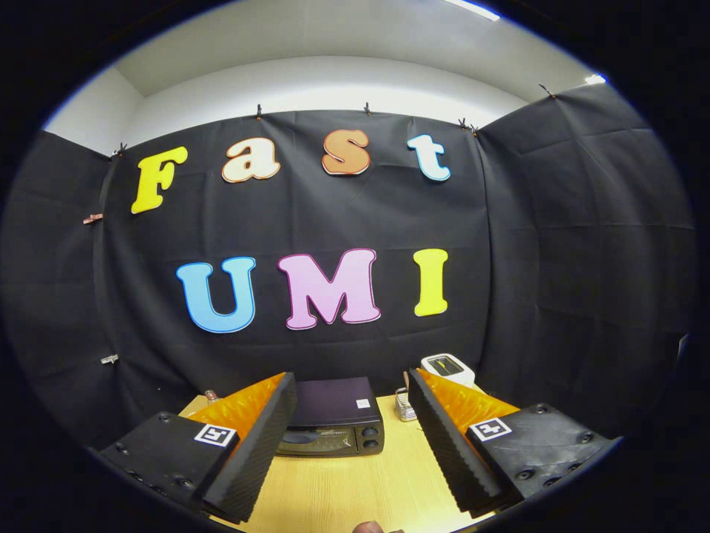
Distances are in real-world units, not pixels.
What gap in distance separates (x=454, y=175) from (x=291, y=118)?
2.293 feet

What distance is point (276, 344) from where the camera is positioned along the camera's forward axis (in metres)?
0.765

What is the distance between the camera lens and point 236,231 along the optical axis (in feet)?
2.359

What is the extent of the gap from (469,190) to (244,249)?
0.908 metres

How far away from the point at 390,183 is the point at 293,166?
35.0 centimetres

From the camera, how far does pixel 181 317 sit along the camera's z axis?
0.692 m

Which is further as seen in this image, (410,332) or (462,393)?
(410,332)

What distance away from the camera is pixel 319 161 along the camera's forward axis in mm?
752

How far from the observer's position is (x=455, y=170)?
0.852 m

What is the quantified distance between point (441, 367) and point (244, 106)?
1407 millimetres

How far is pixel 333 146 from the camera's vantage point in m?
0.759

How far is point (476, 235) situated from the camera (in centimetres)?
87.6

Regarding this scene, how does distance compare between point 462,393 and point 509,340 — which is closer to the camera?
point 462,393

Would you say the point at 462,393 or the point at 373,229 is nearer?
the point at 462,393

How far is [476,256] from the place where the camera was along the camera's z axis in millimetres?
877

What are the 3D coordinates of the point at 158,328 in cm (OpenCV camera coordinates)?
(-77.9, 27.8, 66.7)

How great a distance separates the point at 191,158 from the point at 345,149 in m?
0.609

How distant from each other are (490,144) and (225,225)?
3.818 ft

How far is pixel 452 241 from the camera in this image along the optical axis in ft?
2.814

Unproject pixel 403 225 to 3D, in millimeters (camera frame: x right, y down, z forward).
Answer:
(170, -166, 816)

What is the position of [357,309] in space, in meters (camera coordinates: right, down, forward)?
(0.009, 0.166, 0.801)
